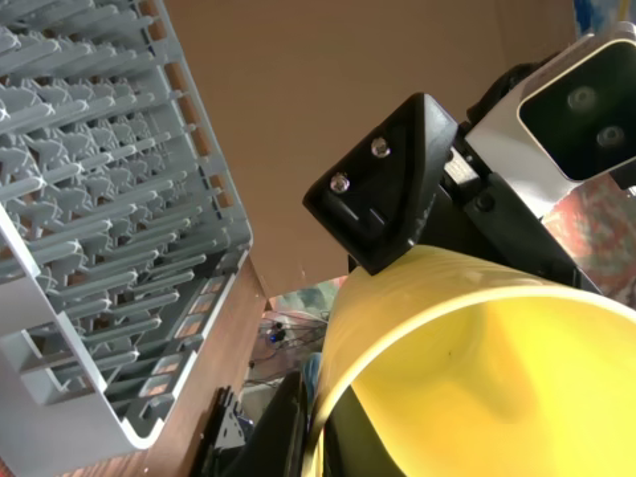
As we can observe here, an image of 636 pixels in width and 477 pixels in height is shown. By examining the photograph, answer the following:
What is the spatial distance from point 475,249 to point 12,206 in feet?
1.296

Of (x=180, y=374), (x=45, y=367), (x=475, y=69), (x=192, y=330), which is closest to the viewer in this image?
(x=45, y=367)

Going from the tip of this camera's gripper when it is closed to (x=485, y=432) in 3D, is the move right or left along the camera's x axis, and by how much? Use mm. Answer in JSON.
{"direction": "right", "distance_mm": 49}

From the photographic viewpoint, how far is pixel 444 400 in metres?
0.135

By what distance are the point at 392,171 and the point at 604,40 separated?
0.083 m

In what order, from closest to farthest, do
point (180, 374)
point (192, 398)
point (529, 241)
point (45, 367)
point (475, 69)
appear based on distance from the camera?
1. point (529, 241)
2. point (45, 367)
3. point (180, 374)
4. point (192, 398)
5. point (475, 69)

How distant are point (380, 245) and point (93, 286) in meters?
0.349

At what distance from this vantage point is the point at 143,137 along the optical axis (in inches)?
24.31

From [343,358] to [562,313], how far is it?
0.055 metres

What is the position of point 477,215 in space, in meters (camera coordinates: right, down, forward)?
(0.068, -0.010, 0.182)

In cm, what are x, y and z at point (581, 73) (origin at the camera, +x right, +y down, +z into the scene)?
(9.3, -5.9, 15.1)

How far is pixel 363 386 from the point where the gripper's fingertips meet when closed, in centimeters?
5.4

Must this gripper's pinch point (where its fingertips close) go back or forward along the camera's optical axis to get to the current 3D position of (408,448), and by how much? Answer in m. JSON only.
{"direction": "forward", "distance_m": 0.030}

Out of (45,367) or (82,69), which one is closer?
(45,367)

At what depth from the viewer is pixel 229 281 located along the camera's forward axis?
59.7cm

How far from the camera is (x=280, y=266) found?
1039 mm

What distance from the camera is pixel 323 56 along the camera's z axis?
84.9 centimetres

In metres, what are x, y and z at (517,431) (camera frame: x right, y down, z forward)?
(0.055, 0.053, 0.116)

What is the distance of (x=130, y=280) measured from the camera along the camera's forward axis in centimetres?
39.0

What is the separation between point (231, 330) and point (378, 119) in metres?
0.512

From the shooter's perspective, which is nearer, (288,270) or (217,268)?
(217,268)

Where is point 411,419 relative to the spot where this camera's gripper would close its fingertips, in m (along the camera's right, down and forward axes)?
(0.030, 0.023, 0.040)

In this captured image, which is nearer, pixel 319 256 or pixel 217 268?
pixel 217 268

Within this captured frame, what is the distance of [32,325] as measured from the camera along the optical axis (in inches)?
11.08

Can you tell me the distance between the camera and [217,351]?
73.2cm

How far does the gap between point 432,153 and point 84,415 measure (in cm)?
30.7

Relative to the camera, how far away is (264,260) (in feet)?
3.403
